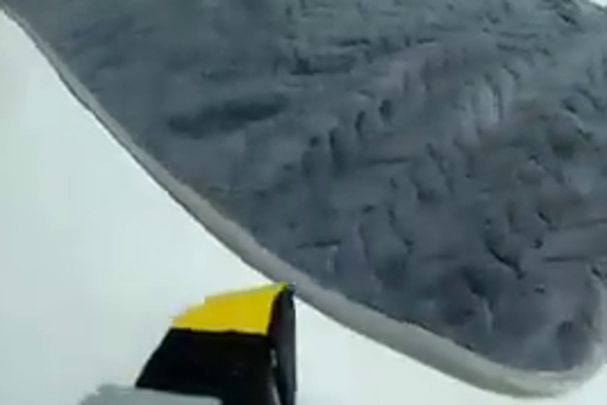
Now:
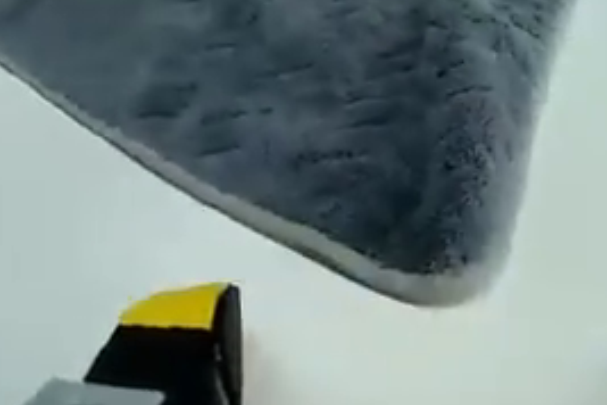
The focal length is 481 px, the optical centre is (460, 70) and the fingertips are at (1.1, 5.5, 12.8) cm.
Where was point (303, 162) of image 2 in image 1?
[398, 253]
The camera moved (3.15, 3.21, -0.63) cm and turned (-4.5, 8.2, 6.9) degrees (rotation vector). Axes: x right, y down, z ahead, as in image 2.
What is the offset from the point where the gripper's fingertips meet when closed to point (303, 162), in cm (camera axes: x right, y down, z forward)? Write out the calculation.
In image 1: (398, 253)
Lens distortion: too large to triangulate
Depth by eye ≈ 17.4 cm
Right of the camera ≈ -6.0 cm
Down from the camera ≈ 3.5 cm
From the fingertips = (right, down, depth) − fingertips = (-6.0, 3.5, 17.4) − (1.1, 5.5, 12.8) = (-7.1, -2.0, 4.6) cm
Would the fingertips close on that exact spot? no
